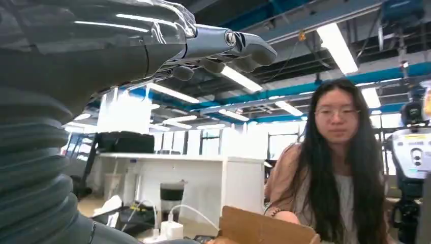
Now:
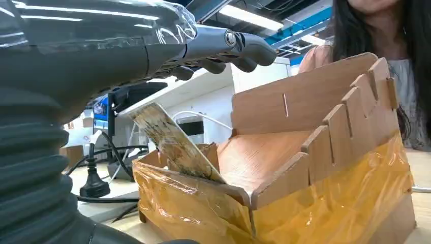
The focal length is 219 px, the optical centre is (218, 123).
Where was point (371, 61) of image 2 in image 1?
[313, 233]
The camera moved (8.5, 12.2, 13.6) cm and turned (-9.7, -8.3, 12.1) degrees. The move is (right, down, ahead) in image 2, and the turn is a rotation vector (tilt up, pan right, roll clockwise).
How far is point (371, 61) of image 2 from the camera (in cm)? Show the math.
Same point in image 1: (313, 233)
Lens distortion: small
Without the rotation = (313, 233) rotated by (9.7, 8.3, -12.1) degrees = (364, 171)
Disparity in y = 171 - 61 = 110 px
Pixels from centre = 171 - 123 = 48 px
Depth = (focal length · move down - pixels from centre · move ahead) / disparity = (219 · 12.2 - 48 · 13.6) / 110 = (2671.8 - 652.8) / 110 = 2019 / 110 = 18.4 cm
